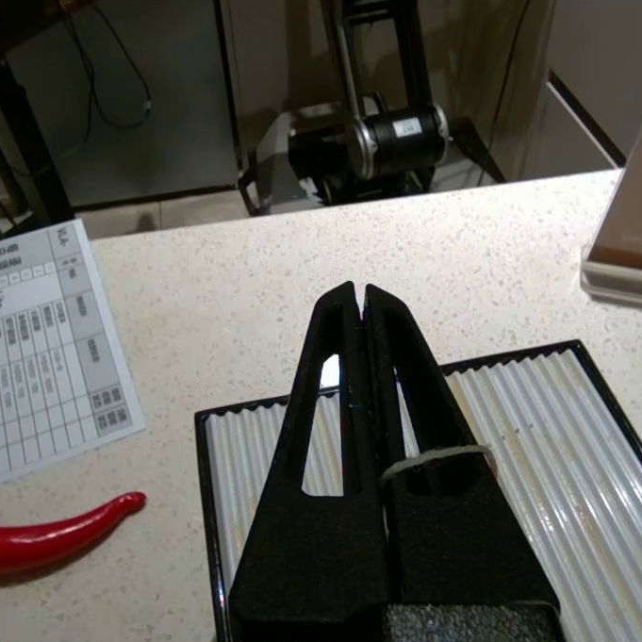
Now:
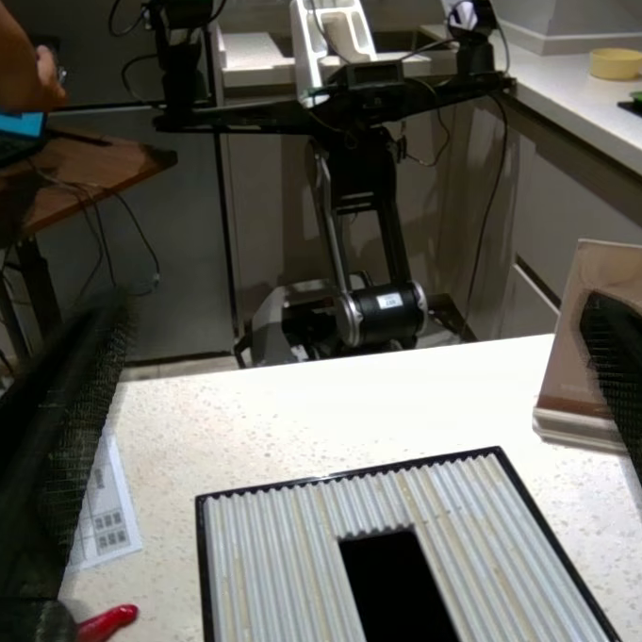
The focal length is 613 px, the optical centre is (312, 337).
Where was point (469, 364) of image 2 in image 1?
[510, 210]
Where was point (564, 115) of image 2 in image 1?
out of view
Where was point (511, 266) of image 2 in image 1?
[543, 83]
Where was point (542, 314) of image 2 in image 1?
[574, 139]
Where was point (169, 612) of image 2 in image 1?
[179, 498]
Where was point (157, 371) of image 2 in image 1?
[159, 209]
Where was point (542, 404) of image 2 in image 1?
[594, 257]
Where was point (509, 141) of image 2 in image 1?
out of view
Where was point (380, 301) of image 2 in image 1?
[397, 128]
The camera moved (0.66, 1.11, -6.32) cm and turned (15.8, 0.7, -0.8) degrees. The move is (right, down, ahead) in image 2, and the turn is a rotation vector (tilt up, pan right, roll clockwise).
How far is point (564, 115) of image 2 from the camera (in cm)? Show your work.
In image 1: out of view, so can't triangulate
Depth ≈ 120.9 cm
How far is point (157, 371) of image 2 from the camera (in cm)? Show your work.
In image 1: (159, 209)
Lens distortion: small
Corrected for the turn = (159, 209) rotated by (-15.8, -0.7, 0.8) degrees = (155, 378)
Disparity in y = 378 − 371 = 7 px, too small to triangulate
Depth ≈ 195.1 cm
